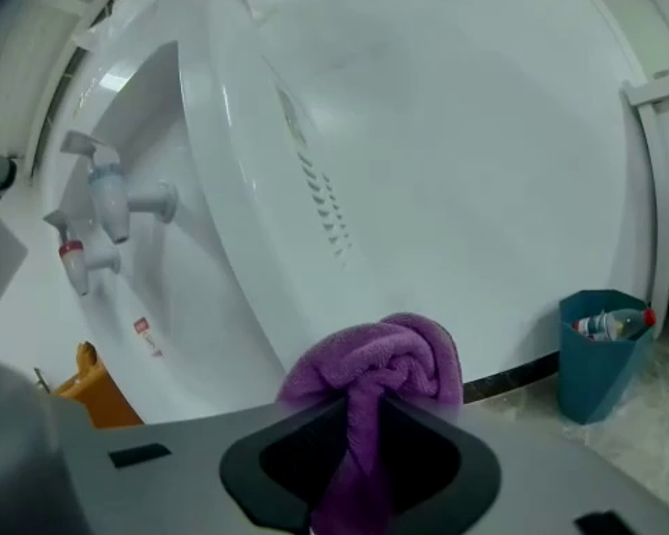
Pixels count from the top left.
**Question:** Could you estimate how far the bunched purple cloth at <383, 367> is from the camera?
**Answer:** 0.094 m

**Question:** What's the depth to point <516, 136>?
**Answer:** 0.311 m

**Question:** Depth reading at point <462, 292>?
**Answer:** 0.404 m

